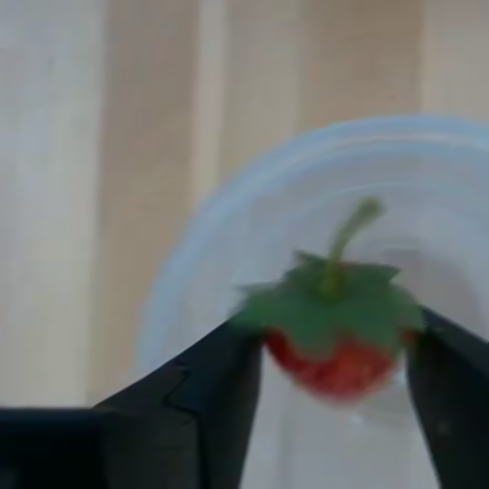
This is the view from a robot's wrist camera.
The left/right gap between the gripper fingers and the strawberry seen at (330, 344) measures 0.003 meters to the left.
